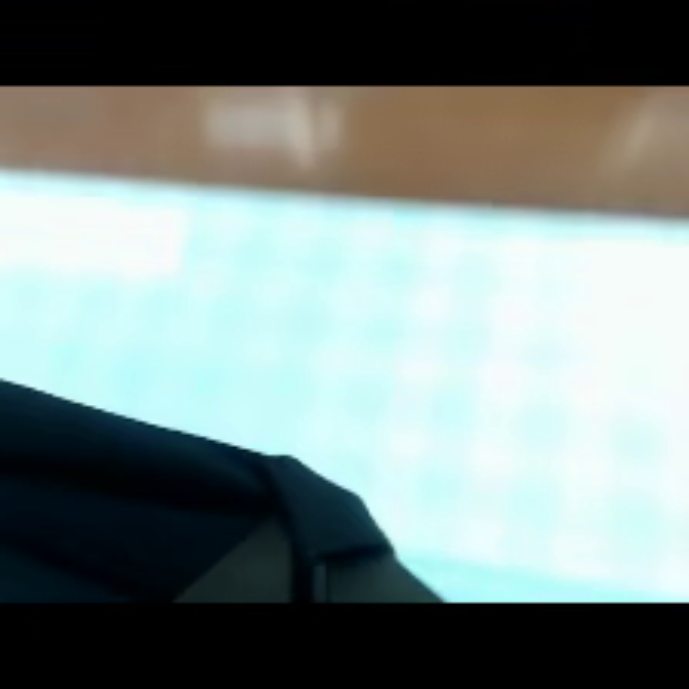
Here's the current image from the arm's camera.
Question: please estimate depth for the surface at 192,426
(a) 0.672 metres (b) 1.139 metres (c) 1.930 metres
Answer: a

